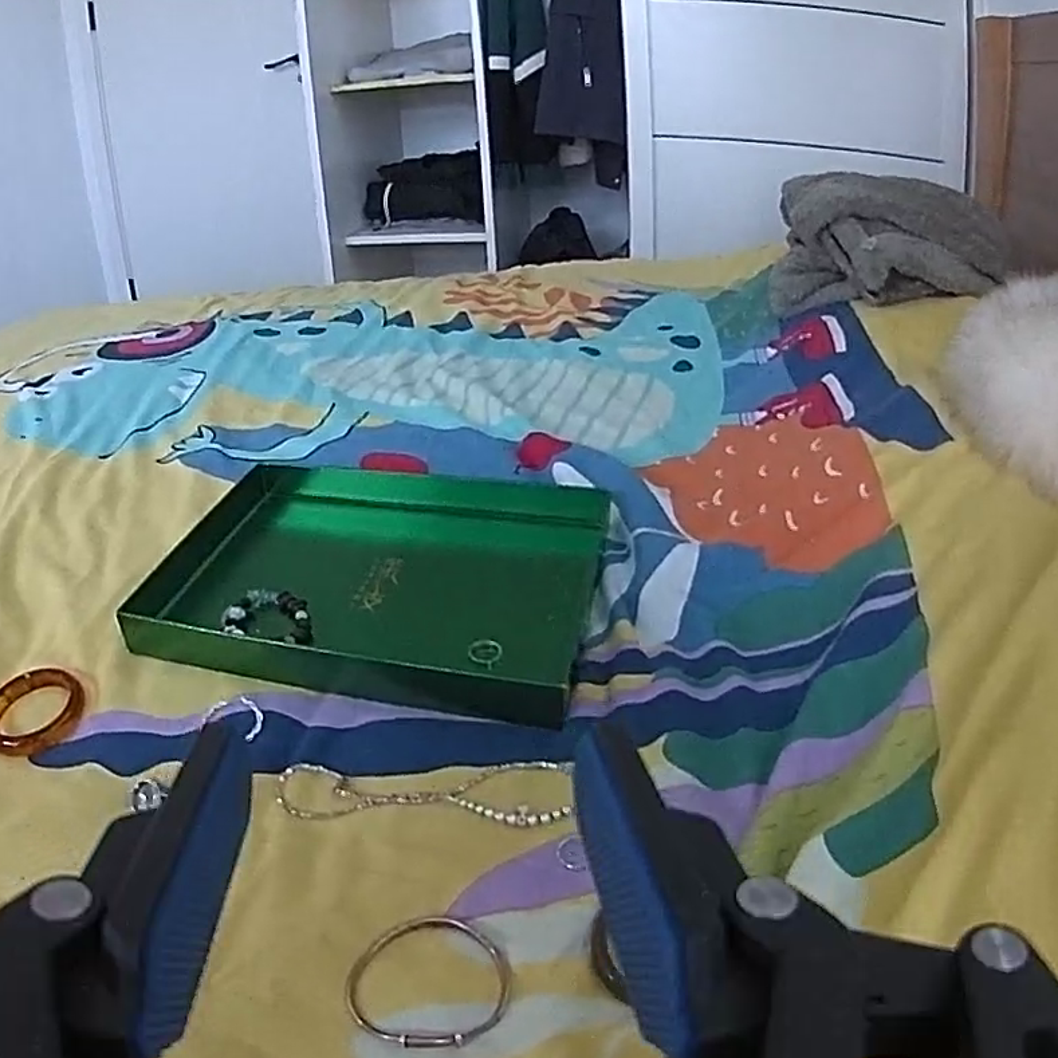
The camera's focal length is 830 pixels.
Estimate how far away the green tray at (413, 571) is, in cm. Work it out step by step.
Physical size ≈ 30.8 cm
Opposite edges: (176, 546), (588, 611)
Size in the image = √((588 - 176)² + (611 - 546)²) = 417 px
Distance from the camera = focal length × physical size / size in the image = 830 × 30.8 / 417 = 61.3 cm
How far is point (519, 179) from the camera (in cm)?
183.5
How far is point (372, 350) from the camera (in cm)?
103.3
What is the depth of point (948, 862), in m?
0.246
